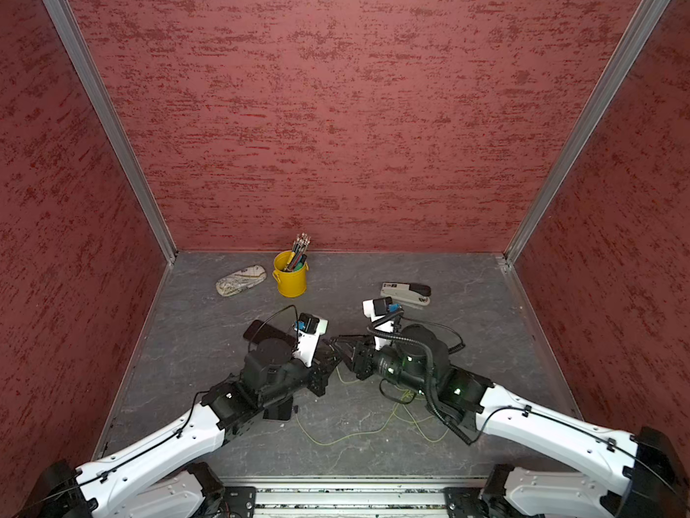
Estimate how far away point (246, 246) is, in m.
1.239
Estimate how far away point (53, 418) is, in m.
0.731
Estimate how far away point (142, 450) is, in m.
0.470
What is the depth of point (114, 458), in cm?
45.6
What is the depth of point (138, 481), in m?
0.450
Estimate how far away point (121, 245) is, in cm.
97.4
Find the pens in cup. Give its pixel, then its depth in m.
(297, 263), 1.049 m
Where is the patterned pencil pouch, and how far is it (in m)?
(244, 278), 1.122 m
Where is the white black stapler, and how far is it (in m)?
(408, 293), 1.089 m
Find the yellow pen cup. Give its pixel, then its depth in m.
(292, 284), 1.084 m
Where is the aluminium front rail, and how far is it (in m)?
(327, 502), 0.773 m
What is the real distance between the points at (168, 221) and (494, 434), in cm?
109.0
